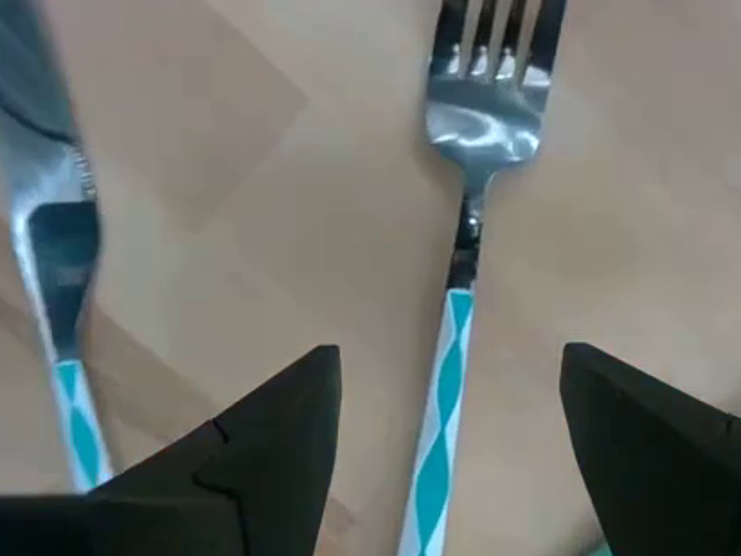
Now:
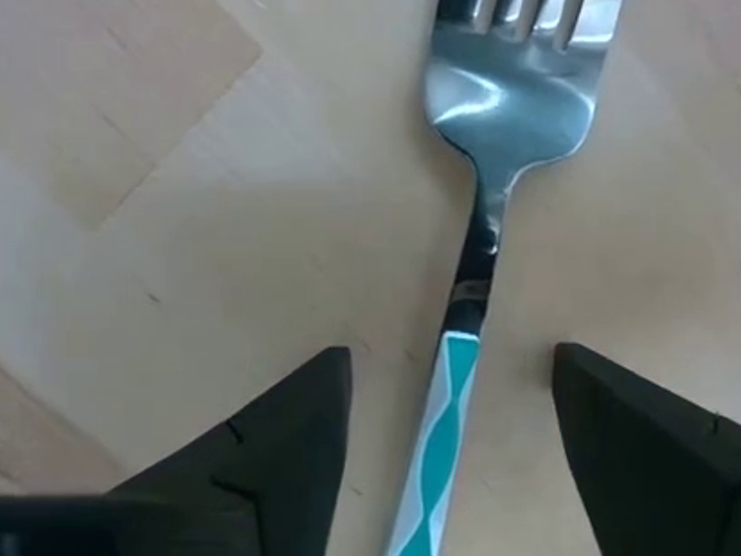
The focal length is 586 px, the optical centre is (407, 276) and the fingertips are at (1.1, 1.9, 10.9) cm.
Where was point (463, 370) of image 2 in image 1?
[463, 316]
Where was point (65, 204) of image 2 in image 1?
[178, 213]
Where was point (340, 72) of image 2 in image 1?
[365, 111]
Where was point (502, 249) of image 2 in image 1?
[485, 227]
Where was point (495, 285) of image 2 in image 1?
[481, 253]
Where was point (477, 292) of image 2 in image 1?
[469, 258]
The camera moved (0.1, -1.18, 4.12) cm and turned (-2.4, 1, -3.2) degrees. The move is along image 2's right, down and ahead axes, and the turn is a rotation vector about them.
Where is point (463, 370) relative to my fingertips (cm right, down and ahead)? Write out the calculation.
In image 1: (463, 316)
Lens distortion: small
Corrected for the turn = (463, 316) rotated by (2.4, -1, 3.2) degrees = (451, 294)
Disparity in y = 294 − 370 = -76 px
Pixels from centre = 294 − 276 = 18 px
Depth = (focal length × move down − pixels from centre × move ahead) ÷ disparity = (586 × (-1.18) − 18 × 4.12) ÷ (-76) = (-691.48 − 74.16) ÷ (-76) = -765.64 ÷ (-76) = 10.1 cm
Right of the camera = (x − centre x) × depth ÷ focal length = (463 − 407) × 10.1 ÷ 586 = 1.0 cm
Down from the camera = (y − centre y) × depth ÷ focal length = (370 − 276) × 10.1 ÷ 586 = 1.6 cm
Offset = (right, down, depth) − fingertips = (1.0, 1.6, 10.1) − (1.1, 1.9, 10.9) = (-0.1, -0.3, -0.8) cm
If I closed now, would that point be between the fingertips? yes
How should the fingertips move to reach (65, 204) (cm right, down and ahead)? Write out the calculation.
In image 1: (178, 213)
Lens distortion: small
Corrected for the turn = (178, 213) rotated by (2.4, -1, 3.2) degrees = (169, 174)
Disparity in x = 169 − 65 = 104 px
Pixels from centre = 169 − 407 = -238 px
Depth = (focal length × move right − pixels from centre × move ahead) ÷ disparity = (586 × 0.1 − (-238) × 4.12) ÷ 104 = (58.6 − (-980.56)) ÷ 104 = 1039.16 ÷ 104 = 10.0 cm
Right of the camera = (x − centre x) × depth ÷ focal length = (65 − 407) × 10.0 ÷ 586 = -5.8 cm
Down from the camera = (y − centre y) × depth ÷ focal length = (204 − 276) × 10.0 ÷ 586 = -1.2 cm
Offset = (right, down, depth) − fingertips = (-5.8, -1.2, 10.0) − (1.1, 1.9, 10.9) = (-6.9, -3.1, -0.9) cm
If I closed now, would that point be between the fingertips? no
